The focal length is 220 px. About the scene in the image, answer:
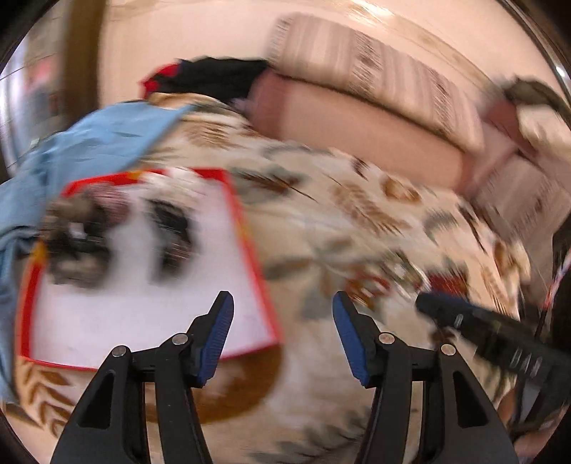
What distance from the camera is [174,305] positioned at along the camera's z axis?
0.18 m

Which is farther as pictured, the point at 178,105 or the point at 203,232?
the point at 178,105

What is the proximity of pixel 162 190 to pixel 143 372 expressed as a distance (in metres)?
0.21

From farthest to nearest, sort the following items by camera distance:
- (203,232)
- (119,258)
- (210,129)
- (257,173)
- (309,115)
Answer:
1. (309,115)
2. (210,129)
3. (257,173)
4. (203,232)
5. (119,258)

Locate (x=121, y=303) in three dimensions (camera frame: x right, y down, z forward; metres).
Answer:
(-0.152, 0.060, 0.158)

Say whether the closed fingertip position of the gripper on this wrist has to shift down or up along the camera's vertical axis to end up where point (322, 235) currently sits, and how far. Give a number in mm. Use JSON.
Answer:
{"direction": "up", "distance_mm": 40}

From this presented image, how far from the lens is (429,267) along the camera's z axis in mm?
313

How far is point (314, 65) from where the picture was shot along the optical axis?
0.42 meters

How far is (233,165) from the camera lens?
38.4cm

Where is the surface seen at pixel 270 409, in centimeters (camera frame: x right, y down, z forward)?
(-1.1, 13.7, 13.7)

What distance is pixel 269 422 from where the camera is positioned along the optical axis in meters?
0.13

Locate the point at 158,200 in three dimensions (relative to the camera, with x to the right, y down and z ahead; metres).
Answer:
(-0.140, -0.044, 0.215)

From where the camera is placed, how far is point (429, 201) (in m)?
0.50

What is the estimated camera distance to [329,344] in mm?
194

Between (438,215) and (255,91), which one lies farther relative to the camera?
(255,91)

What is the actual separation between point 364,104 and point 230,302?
0.62 metres

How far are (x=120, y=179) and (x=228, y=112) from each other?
40.0 cm

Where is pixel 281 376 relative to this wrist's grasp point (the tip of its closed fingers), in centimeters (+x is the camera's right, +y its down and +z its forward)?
(-0.2, 8.2, 3.0)

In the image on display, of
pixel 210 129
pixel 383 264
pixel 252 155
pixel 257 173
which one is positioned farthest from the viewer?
pixel 210 129

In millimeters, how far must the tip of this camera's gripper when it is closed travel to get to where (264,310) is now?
61

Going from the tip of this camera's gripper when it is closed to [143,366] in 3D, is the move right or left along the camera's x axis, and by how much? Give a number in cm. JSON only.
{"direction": "left", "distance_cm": 5.4}

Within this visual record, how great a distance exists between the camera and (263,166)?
1.323 feet

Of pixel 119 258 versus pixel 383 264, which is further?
pixel 383 264

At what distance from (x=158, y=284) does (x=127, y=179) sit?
0.19m

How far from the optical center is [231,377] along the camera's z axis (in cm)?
15.0

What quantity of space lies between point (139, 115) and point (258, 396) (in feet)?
2.17

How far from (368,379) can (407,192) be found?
53.8cm
